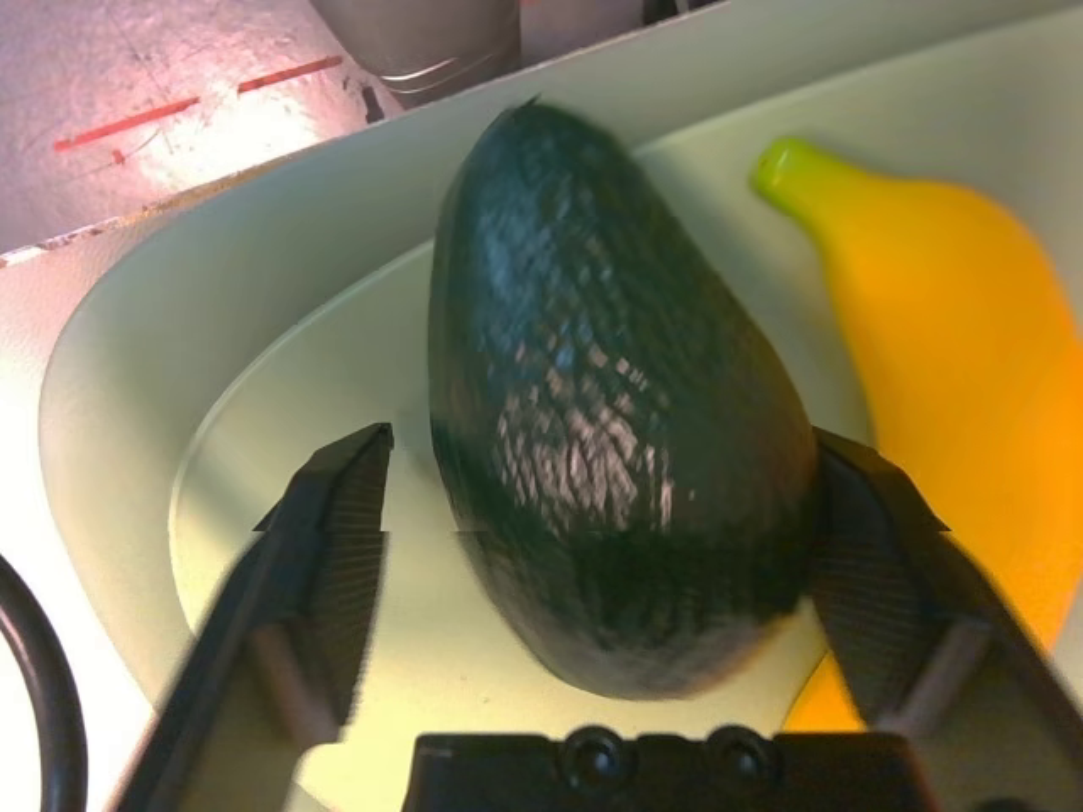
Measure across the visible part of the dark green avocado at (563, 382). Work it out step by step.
Real span ≈ 8.3 cm
Endpoints: (439, 216), (758, 644)
Span in the image = √((758 − 439)² + (644 − 216)²) = 534 px
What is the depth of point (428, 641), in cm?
16.1
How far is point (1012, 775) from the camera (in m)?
0.07
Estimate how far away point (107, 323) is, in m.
0.14
